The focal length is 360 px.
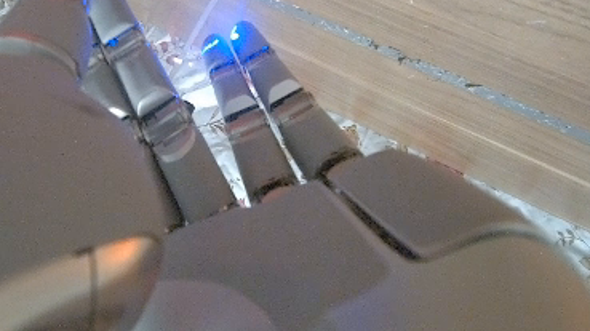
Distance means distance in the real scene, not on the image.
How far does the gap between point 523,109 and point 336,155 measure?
0.954 feet

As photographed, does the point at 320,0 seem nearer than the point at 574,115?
Yes

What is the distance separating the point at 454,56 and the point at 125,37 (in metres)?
0.26

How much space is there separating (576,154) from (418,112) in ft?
0.43

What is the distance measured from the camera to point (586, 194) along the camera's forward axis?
0.49 metres

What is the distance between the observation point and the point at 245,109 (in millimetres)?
148

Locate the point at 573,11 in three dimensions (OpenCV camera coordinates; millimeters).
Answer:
(142, -77, 223)

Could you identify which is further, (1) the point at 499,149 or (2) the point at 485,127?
(1) the point at 499,149

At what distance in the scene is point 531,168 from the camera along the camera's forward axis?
1.574 feet

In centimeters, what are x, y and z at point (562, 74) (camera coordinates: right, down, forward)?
(17.0, -5.8, 28.2)

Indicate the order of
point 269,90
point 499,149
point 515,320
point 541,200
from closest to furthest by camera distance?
point 515,320
point 269,90
point 499,149
point 541,200

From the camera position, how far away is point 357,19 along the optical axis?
305 millimetres

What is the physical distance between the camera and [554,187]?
1.668 ft

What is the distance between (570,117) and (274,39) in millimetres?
261

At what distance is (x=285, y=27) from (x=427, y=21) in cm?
14.4

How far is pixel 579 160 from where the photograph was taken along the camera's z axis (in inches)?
16.05

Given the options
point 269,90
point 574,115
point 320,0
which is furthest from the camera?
point 574,115

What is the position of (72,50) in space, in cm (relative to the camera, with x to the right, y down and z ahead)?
(-5.5, -2.6, 7.7)

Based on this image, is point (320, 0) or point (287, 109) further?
point (320, 0)

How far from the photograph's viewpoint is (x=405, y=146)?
60.6cm

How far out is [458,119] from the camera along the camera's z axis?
424 mm

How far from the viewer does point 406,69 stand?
14.07 inches
